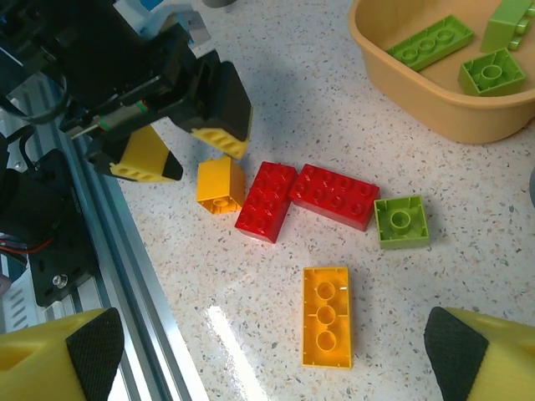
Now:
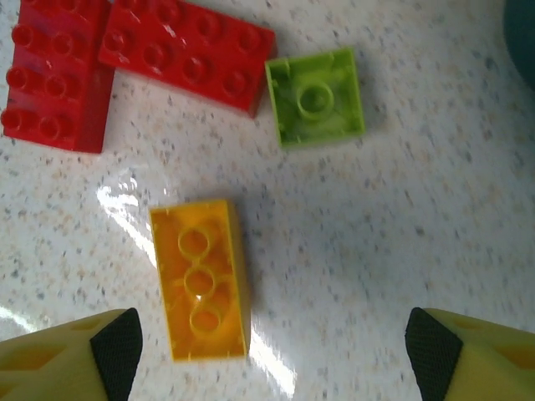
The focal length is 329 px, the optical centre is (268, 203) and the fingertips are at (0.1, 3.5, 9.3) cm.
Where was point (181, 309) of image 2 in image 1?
[312, 331]
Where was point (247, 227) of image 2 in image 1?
[356, 294]
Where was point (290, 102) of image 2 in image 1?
[386, 222]
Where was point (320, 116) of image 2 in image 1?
[403, 228]
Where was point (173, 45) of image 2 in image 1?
[326, 190]
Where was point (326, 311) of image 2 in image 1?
[408, 361]
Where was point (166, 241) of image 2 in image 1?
[309, 288]
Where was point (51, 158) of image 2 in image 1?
[247, 243]
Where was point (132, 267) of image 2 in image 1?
[280, 312]
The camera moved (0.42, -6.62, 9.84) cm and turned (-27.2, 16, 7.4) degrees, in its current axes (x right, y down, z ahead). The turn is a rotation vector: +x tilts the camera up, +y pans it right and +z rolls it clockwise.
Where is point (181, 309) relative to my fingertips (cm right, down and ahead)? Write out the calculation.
In image 1: (312, 331)
Lens distortion: small
Corrected for the turn = (312, 331) rotated by (27.2, -16, -7.4) degrees = (223, 168)
Shift in y = 168 - 309 = -141 px
Pixels from centre = 168 - 203 = -35 px
Depth = (focal length × move down - pixels from centre × move ahead) / shift = (329 × (-6.62) - (-35) × 9.84) / (-141) = (-2177.98 - (-344.4)) / (-141) = -1833.58 / (-141) = 13.0 cm
Right of the camera = (x - centre x) × depth / focal length = (181 - 268) × 13.0 / 329 = -3.4 cm
Down from the camera = (y - centre y) × depth / focal length = (309 - 203) × 13.0 / 329 = 4.2 cm
Offset = (right, down, depth) - fingertips = (-3.4, 4.2, 13.0) - (0.1, 3.5, 9.3) = (-3.5, 0.7, 3.7) cm
Between the fingers? no
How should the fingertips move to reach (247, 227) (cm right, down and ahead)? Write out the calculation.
In image 1: (356, 294)
Lens distortion: small
Corrected for the turn = (356, 294) rotated by (27.2, -16, -7.4) degrees = (261, 128)
Shift in y = 128 - 227 = -99 px
Pixels from centre = 128 - 203 = -75 px
Depth = (focal length × move down - pixels from centre × move ahead) / shift = (329 × (-6.62) - (-75) × 9.84) / (-99) = (-2177.98 - (-738)) / (-99) = -1439.98 / (-99) = 14.5 cm
Right of the camera = (x - centre x) × depth / focal length = (247 - 268) × 14.5 / 329 = -0.9 cm
Down from the camera = (y - centre y) × depth / focal length = (227 - 203) × 14.5 / 329 = 1.1 cm
Offset = (right, down, depth) - fingertips = (-0.9, 1.1, 14.5) - (0.1, 3.5, 9.3) = (-1.0, -2.4, 5.2) cm
Between the fingers? no
